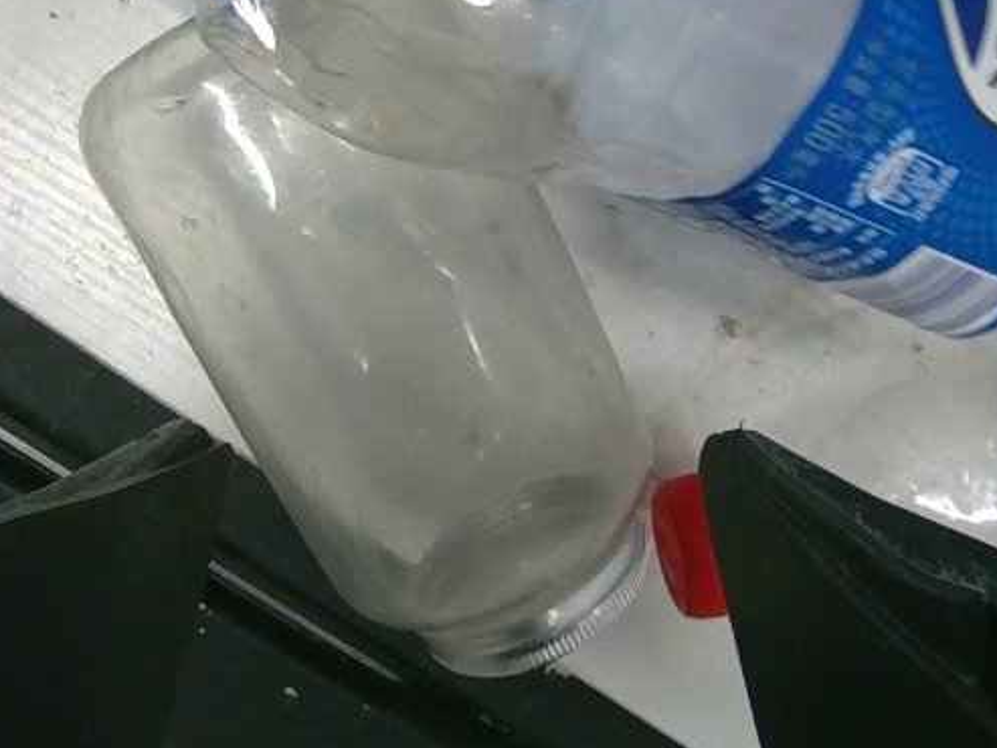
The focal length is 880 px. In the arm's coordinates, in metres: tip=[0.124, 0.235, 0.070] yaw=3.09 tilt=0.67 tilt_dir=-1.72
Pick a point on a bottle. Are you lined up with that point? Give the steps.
Bottle: at (516, 431)
Where the gripper would land, going straight down: (446, 371)
Offset right in the image ≈ 0.016 m
Offset up in the image ≈ -0.014 m
Image right, in the arm's axes = (cos(yaw), sin(yaw)) = (cos(3.09), sin(3.09)) = (-0.999, 0.052)
Image up, in the arm's axes = (-sin(yaw), cos(yaw)) = (-0.052, -0.999)
Move = offset right · image right + offset up · image up = 0.016 · (-0.999, 0.052) + (-0.014) · (-0.052, -0.999) = (-0.015, 0.015) m
New position = tip + move = (0.124, 0.235) + (-0.015, 0.015) = (0.109, 0.250) m
Distance to move = √((-0.015)² + 0.015²) = 0.021 m
Lined up (within 0.02 m)? 0.021 ≥ 0.02, so no
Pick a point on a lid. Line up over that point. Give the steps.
Lid: at (676, 508)
Where the gripper would land, going straight down: (446, 371)
Offset right in the image ≈ 0.050 m
Offset up in the image ≈ -0.029 m
Image right, in the arm's axes = (cos(yaw), sin(yaw)) = (cos(3.09), sin(3.09)) = (-0.999, 0.052)
Image up, in the arm's axes = (-sin(yaw), cos(yaw)) = (-0.052, -0.999)
Move = offset right · image right + offset up · image up = 0.050 · (-0.999, 0.052) + (-0.029) · (-0.052, -0.999) = (-0.048, 0.032) m
New position = tip + move = (0.124, 0.235) + (-0.048, 0.032) = (0.076, 0.267) m
Distance to move = √((-0.048)² + 0.032²) = 0.058 m
Lined up before the move (within 0.02 m)? 0.058 ≥ 0.02, so no
